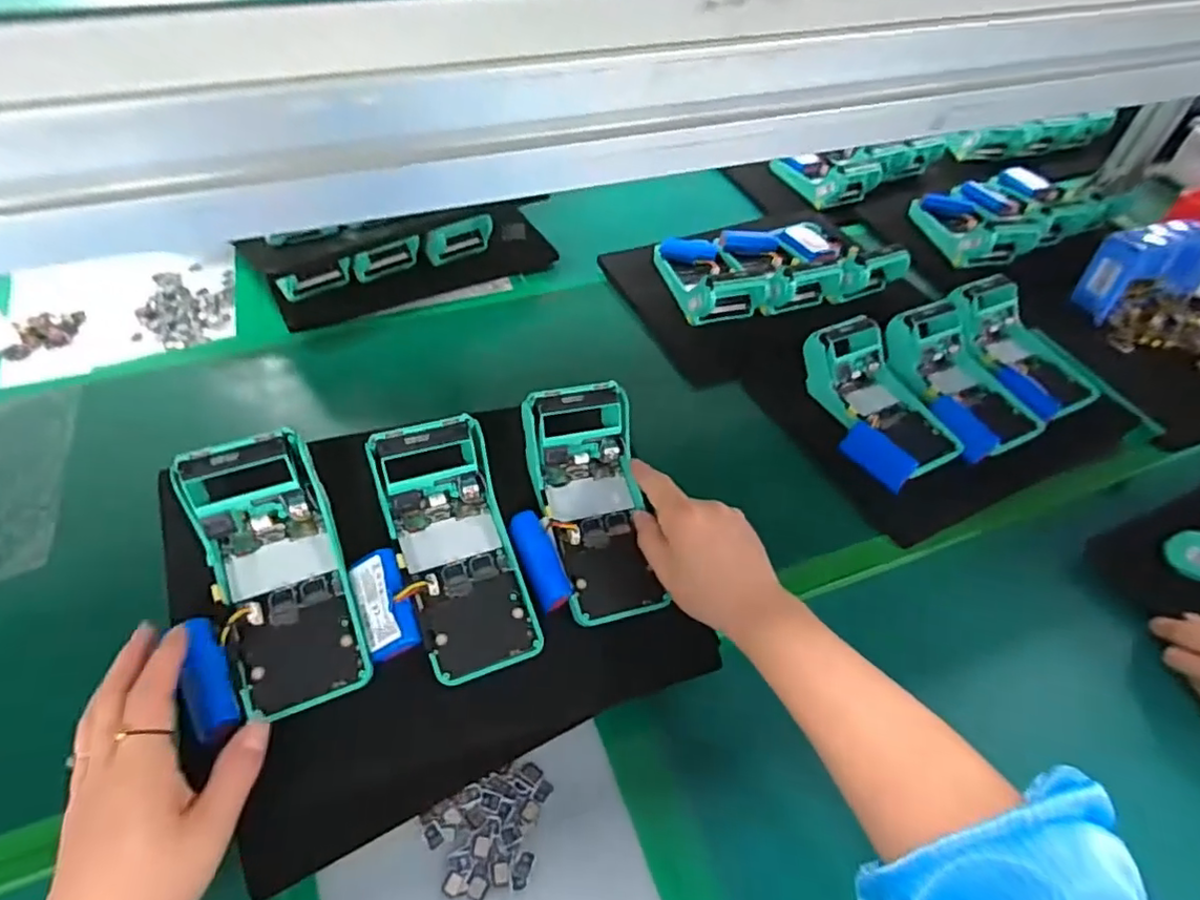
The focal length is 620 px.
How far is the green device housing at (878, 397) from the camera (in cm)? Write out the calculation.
Endpoints: (818, 329), (920, 476)
Real size ≈ 17.4 cm
Size in pixels = √((920 − 818)² + (476 − 329)²) = 179 px
Depth = focal length × real size / size in pixels = 620 × 17.4 / 179 = 60.3 cm
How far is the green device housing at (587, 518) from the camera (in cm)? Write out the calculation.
Endpoints: (567, 387), (614, 622)
Real size ≈ 17.9 cm
Size in pixels = √((614 − 567)² + (622 − 387)²) = 240 px
Depth = focal length × real size / size in pixels = 620 × 17.9 / 240 = 46.2 cm
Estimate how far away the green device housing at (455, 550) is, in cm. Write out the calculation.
Endpoints: (414, 425), (489, 675)
Real size ≈ 17.2 cm
Size in pixels = √((489 − 414)² + (675 − 425)²) = 261 px
Depth = focal length × real size / size in pixels = 620 × 17.2 / 261 = 40.9 cm
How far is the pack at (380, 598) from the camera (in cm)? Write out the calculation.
Endpoints: (369, 554), (398, 656)
Real size ≈ 6.8 cm
Size in pixels = √((398 − 369)² + (656 − 554)²) = 106 px
Depth = focal length × real size / size in pixels = 620 × 6.8 / 106 = 39.8 cm
